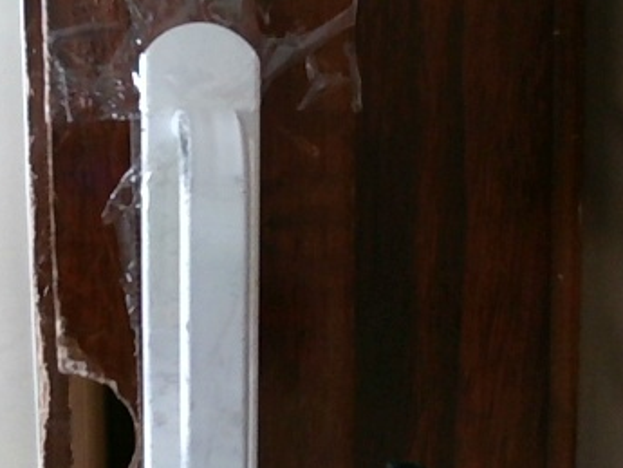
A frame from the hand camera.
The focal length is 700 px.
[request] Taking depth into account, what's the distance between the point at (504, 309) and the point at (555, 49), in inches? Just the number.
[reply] 4.0
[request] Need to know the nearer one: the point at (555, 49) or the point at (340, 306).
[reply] point at (340, 306)
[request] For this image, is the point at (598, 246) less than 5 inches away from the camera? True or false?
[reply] False
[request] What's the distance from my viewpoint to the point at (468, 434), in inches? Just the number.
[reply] 11.3
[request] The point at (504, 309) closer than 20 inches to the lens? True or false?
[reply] True
